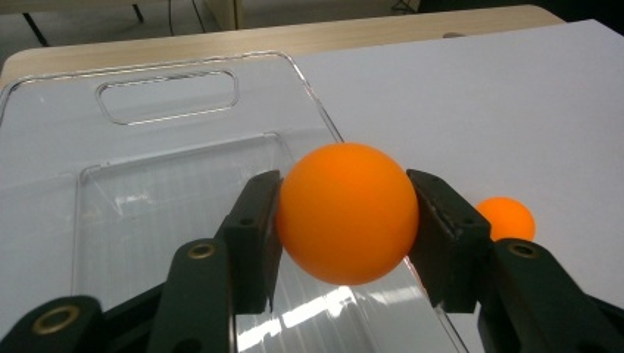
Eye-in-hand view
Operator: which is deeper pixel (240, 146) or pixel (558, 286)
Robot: pixel (240, 146)
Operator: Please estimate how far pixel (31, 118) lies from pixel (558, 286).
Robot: approximately 25.0 centimeters
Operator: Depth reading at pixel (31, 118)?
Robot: approximately 18.6 centimeters
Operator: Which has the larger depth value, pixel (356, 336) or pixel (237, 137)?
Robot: pixel (237, 137)
